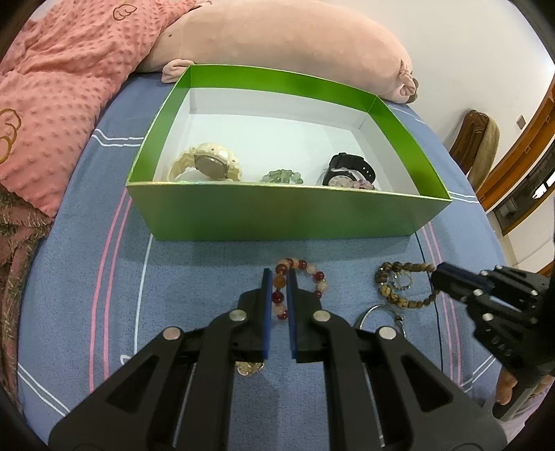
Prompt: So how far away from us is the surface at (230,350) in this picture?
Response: Estimated at 6.3cm.

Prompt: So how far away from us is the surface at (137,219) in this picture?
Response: Estimated at 16.1cm.

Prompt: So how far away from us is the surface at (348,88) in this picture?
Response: Estimated at 25.0cm.

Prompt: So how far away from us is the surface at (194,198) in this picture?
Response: Estimated at 11.7cm.

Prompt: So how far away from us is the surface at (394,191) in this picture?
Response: Estimated at 25.1cm.

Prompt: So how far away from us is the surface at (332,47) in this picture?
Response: Estimated at 30.3cm.

